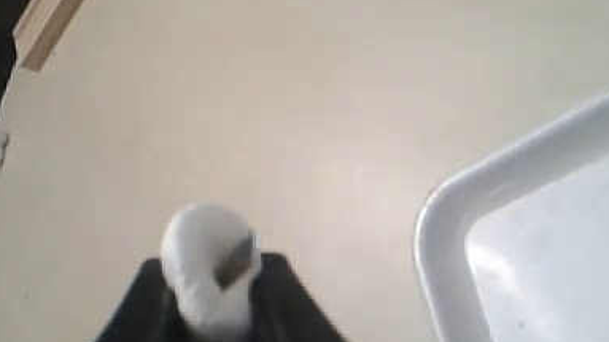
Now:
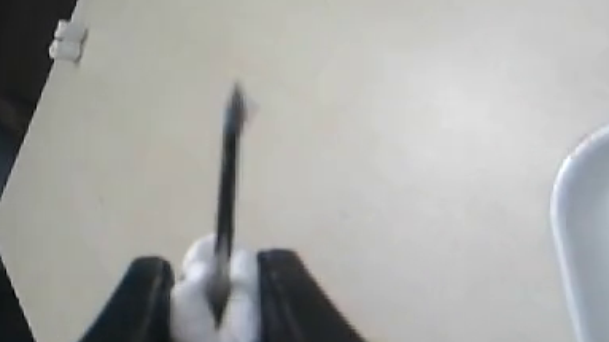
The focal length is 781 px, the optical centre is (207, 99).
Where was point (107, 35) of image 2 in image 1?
[28, 139]
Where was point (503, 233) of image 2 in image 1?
[382, 277]
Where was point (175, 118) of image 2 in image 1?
[96, 210]
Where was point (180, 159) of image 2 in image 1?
[102, 248]
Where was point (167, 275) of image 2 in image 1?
on the gripper
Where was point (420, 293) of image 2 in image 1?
hidden
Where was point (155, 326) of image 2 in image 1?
on the gripper
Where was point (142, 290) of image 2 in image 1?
on the gripper
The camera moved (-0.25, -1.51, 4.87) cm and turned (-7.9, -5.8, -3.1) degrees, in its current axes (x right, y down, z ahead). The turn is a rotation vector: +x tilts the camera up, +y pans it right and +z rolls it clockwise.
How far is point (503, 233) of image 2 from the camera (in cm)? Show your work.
In image 1: (382, 277)
Lens distortion: small
With the camera's turn undone = (382, 277) rotated by (7.9, 5.8, 3.1) degrees = (455, 181)
Shift in y = 181 - 233 = -52 px
Pixels from centre = 181 - 99 = 82 px
Depth = (focal length * move down - pixels from centre * move ahead) / shift = (781 * (-1.51) - 82 * 4.87) / (-52) = (-1179.31 - 399.34) / (-52) = -1578.65 / (-52) = 30.4 cm
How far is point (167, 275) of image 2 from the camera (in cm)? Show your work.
In image 1: it moves with the camera, so can't triangulate
Estimated depth ≈ 10.8 cm
